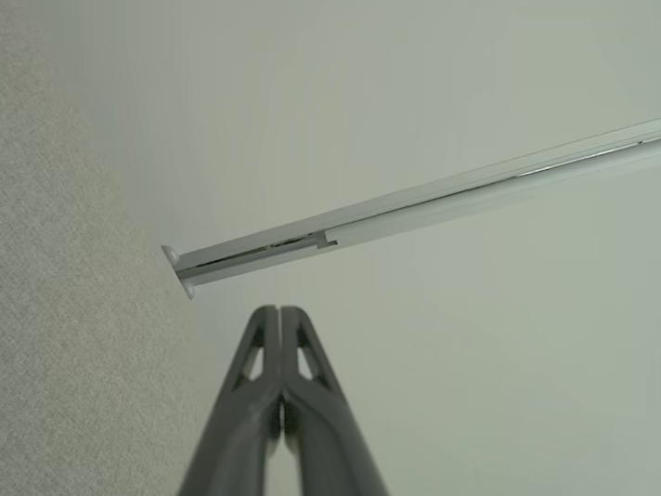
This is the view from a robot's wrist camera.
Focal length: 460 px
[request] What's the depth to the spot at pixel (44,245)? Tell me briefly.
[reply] It's about 22.4 centimeters away.
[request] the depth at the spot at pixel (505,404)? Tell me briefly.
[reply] 95.2 centimeters, roughly.
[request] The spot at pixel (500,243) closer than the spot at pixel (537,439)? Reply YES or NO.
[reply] YES
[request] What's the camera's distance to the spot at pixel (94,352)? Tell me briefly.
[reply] That's 23.5 centimeters.
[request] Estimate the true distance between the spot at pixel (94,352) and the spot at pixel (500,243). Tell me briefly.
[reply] It comes to 68.1 centimeters.
